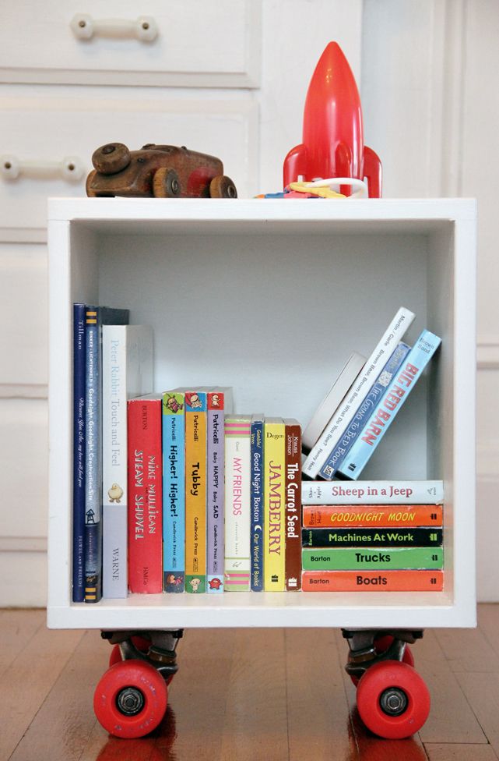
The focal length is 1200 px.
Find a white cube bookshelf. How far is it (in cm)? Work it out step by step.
Position in the image: (278, 363)
Opposite edges: (119, 198), (474, 622)
Size in pixels = sqrt((474 - 119)**2 + (622 - 198)**2) = 553 px
True size ~ 53.2 cm
Depth = focal length * true size / size in pixels = 1200 * 53.2 / 553 = 115.4 cm
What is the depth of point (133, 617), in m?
0.996
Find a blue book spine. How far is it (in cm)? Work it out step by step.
Position in the image: (79, 458)
Opposite edges: (79, 304), (79, 601)
Size in pixels = 601 - 304 = 297 px
True size ~ 24.9 cm
Depth = focal length * true size / size in pixels = 1200 * 24.9 / 297 = 100.6 cm
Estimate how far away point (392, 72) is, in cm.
137.9
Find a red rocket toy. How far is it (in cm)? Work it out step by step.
Position in the image: (333, 129)
Opposite edges: (328, 44), (341, 192)
Size in pixels = sqrt((341 - 328)**2 + (192 - 44)**2) = 149 px
True size ~ 13.6 cm
Depth = focal length * true size / size in pixels = 1200 * 13.6 / 149 = 109.5 cm
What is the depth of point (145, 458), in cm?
102.4
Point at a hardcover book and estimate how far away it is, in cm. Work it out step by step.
Position in the image: (94, 446)
Opposite edges: (89, 600), (99, 308)
Size in pixels = sqrt((99 - 89)**2 + (600 - 308)**2) = 292 px
True size ~ 24.6 cm
Depth = focal length * true size / size in pixels = 1200 * 24.6 / 292 = 101.1 cm
